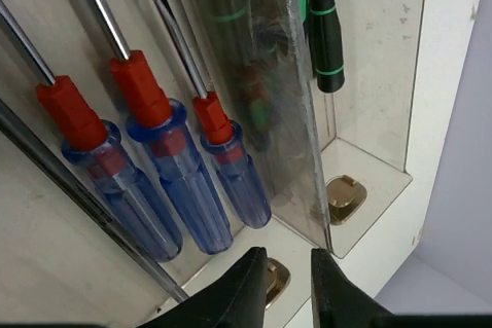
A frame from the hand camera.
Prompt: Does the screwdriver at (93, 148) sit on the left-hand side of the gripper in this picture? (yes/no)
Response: yes

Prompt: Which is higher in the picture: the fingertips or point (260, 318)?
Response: the fingertips

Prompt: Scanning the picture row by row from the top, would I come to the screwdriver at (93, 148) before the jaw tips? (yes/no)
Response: yes

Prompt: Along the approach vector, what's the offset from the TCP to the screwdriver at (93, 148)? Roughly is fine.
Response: 2 cm

